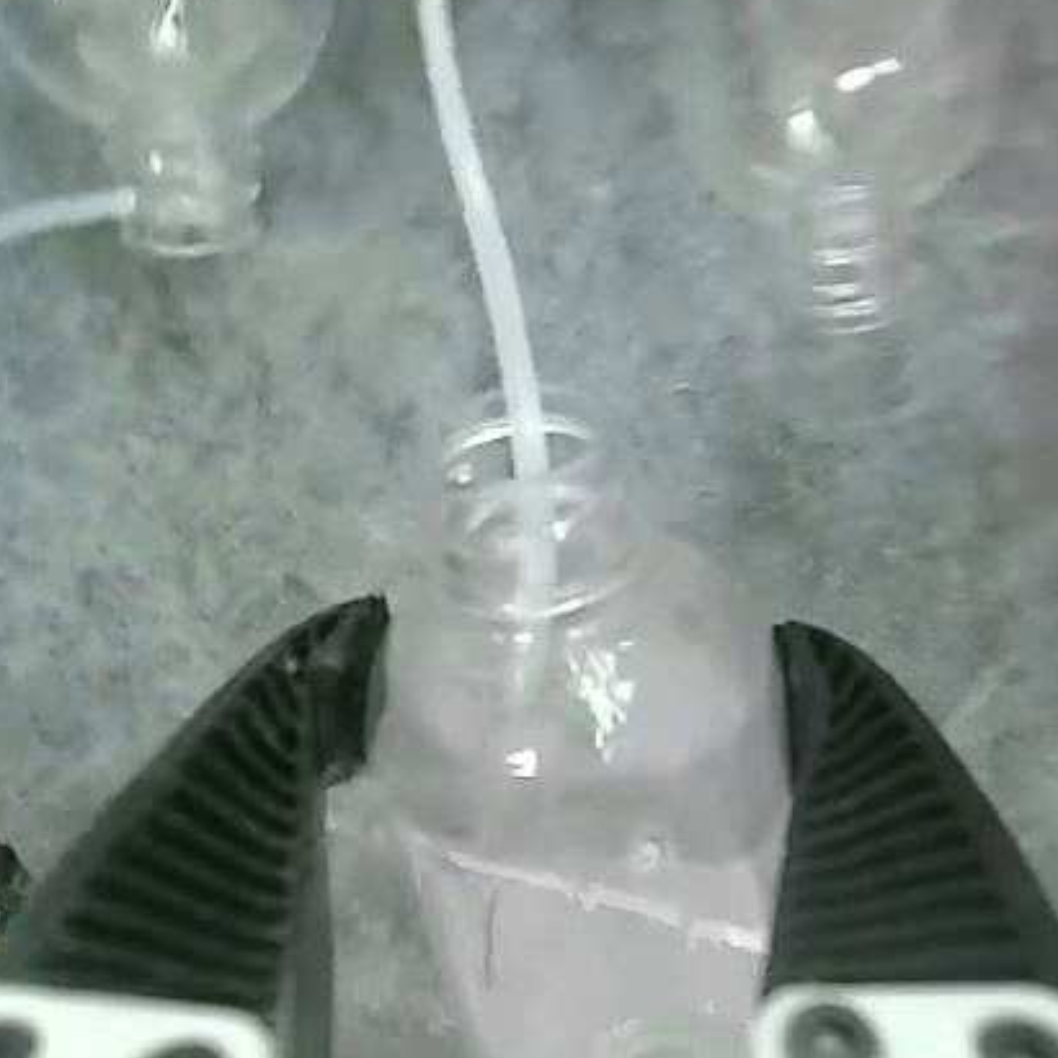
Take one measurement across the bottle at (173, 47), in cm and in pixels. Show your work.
True size ≈ 4.5 cm
Edge pixels: (6, 47), (318, 47)
Size in pixels = 318 − 6 = 312 px
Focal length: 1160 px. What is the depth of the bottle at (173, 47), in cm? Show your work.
Depth = focal length × true size / size in pixels = 1160 × 4.5 / 312 = 16.7 cm
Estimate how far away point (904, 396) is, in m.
0.195
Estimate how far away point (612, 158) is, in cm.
17.9
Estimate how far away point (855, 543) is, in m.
0.204
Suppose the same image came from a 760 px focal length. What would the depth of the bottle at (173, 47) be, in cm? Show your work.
Depth = focal length × true size / size in pixels = 760 × 4.5 / 312 = 11.0 cm
